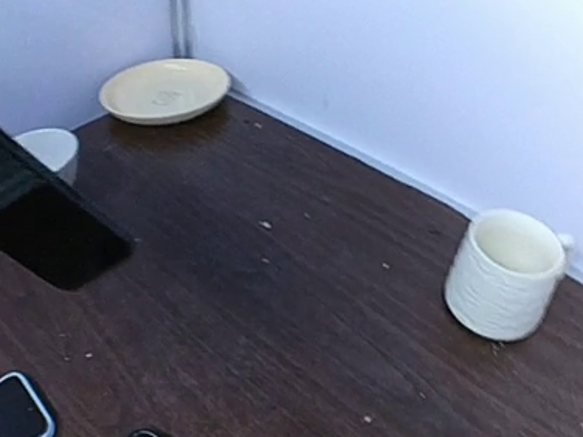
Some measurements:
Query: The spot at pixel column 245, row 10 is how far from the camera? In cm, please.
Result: approximately 74.8 centimeters
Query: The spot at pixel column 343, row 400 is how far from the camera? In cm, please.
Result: approximately 41.4 centimeters
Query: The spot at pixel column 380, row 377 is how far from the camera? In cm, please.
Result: approximately 43.1 centimeters
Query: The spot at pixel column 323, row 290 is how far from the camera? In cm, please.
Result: approximately 50.7 centimeters
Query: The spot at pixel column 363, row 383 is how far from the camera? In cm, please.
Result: approximately 42.6 centimeters
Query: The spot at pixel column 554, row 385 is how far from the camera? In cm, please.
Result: approximately 42.0 centimeters
